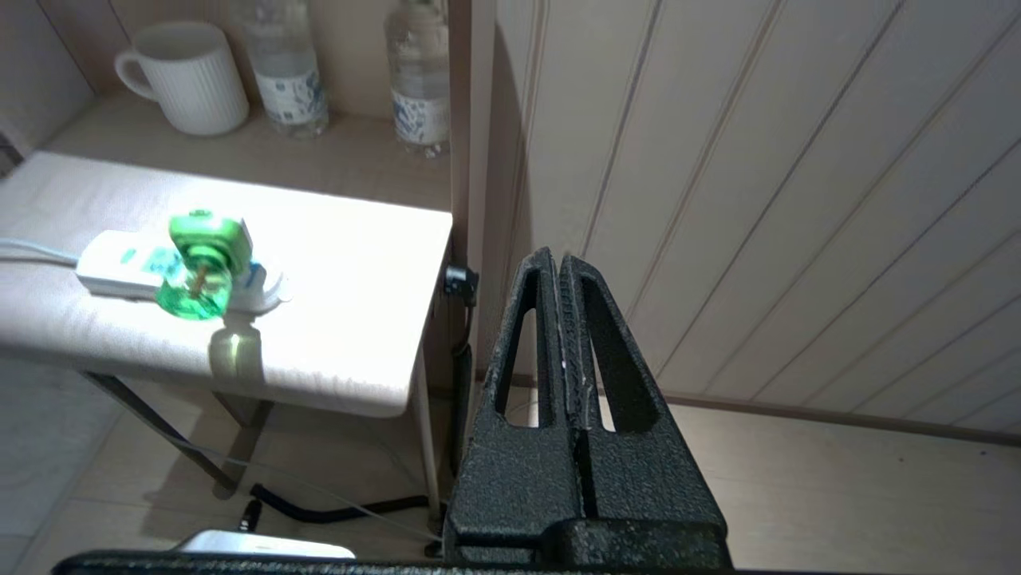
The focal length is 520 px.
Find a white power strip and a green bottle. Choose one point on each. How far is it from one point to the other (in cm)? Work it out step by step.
White power strip: at (125, 260), depth ≈ 45.8 cm
Green bottle: at (210, 238), depth ≈ 39.8 cm
Offset across the image ≈ 11.4 cm
Depth offset = 45.8 - 39.8 = 6.0 cm
Straight-line distance = sqrt(offset across the image^2 + depth offset^2) = sqrt(11.4^2 + 6.0^2) = 12.9 cm
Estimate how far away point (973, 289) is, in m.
0.73
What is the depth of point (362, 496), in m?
1.11
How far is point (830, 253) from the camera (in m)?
0.70
